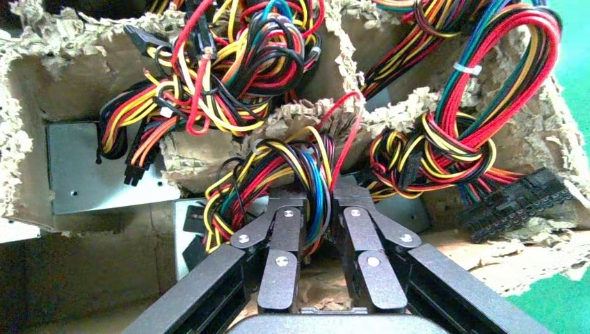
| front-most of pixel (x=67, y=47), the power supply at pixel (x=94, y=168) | pixel (x=67, y=47) |
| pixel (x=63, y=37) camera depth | 142 millimeters |
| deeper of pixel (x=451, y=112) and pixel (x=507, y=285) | pixel (x=451, y=112) |
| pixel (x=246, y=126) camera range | 147 millimeters |
